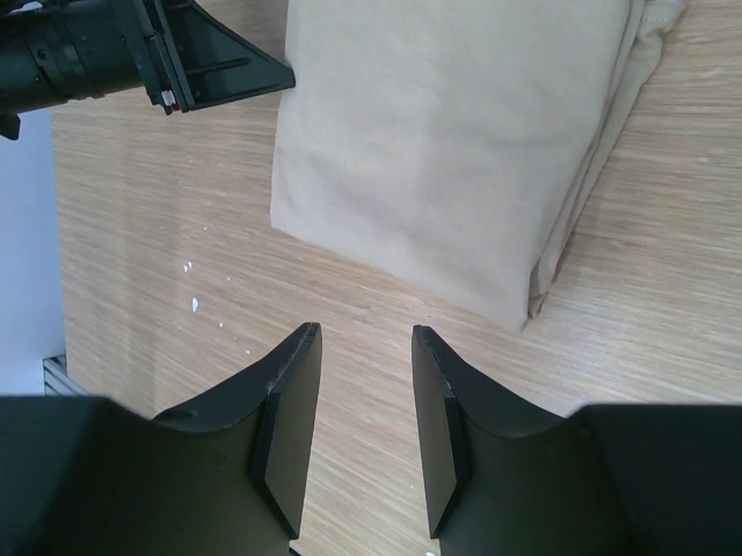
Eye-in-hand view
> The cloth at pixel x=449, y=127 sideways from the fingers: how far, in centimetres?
That's 5.1 centimetres right.
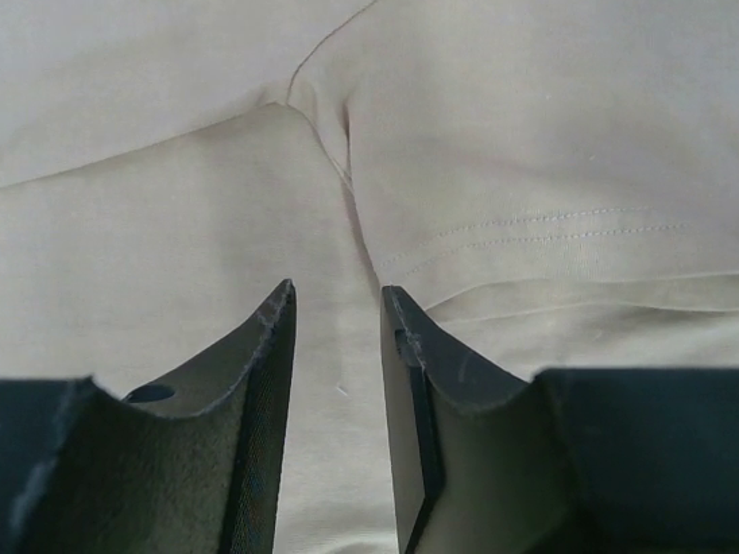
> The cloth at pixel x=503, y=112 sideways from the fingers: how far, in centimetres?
That's 5.9 centimetres right.
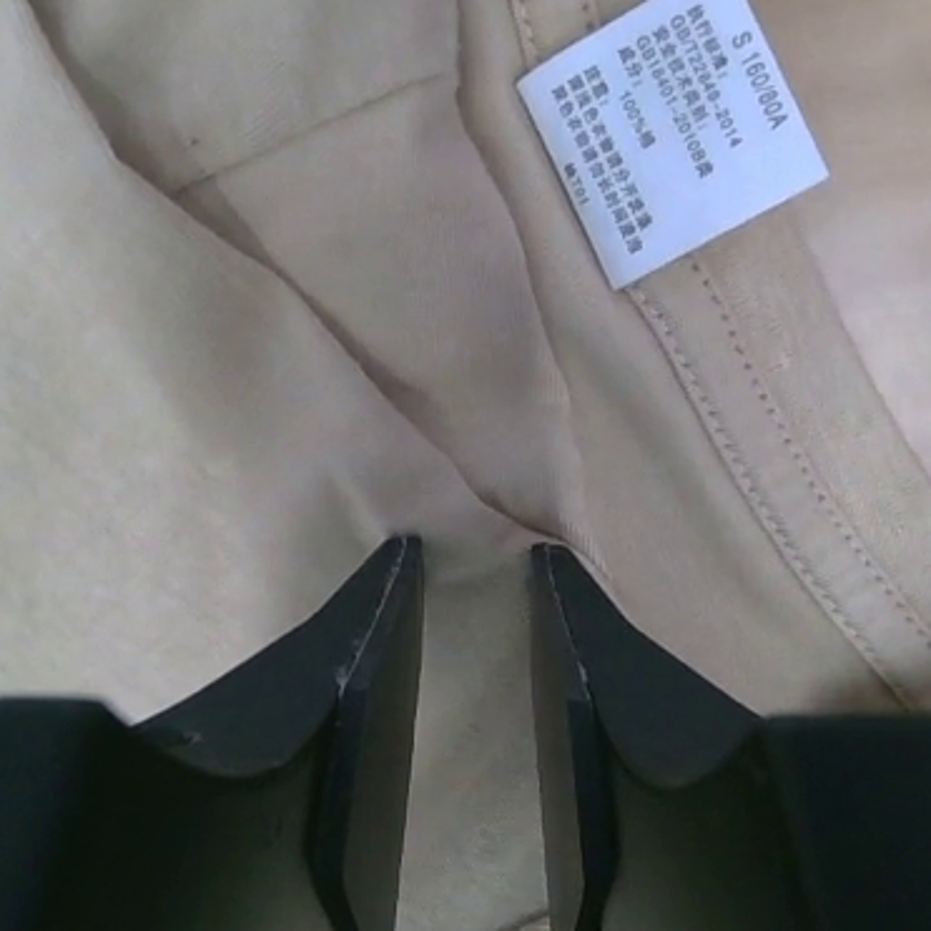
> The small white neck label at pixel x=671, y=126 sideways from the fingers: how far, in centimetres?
That's 2.7 centimetres right.
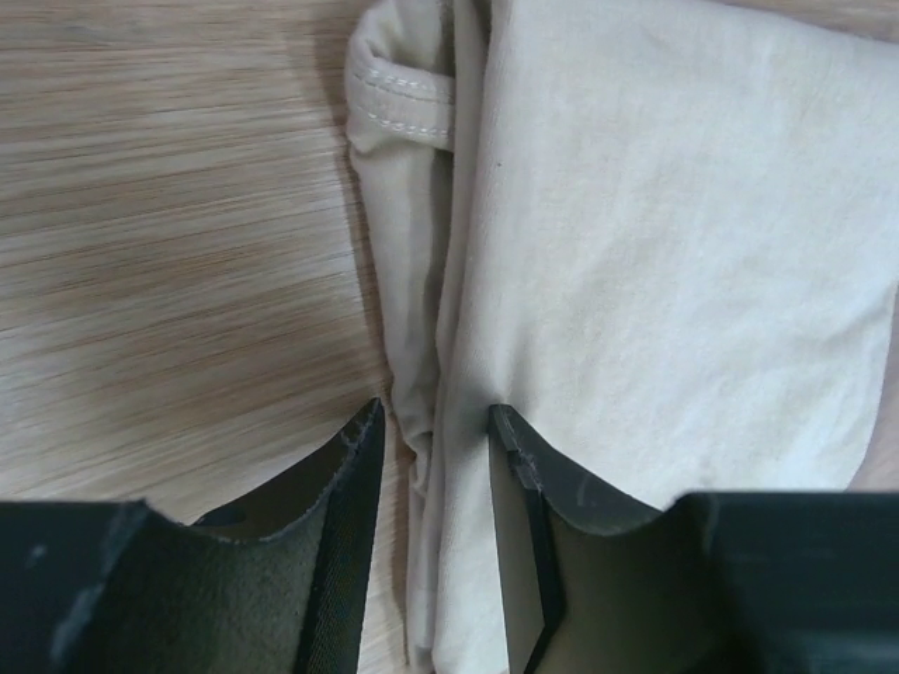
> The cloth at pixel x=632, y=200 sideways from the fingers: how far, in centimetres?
That's 5.6 centimetres right.
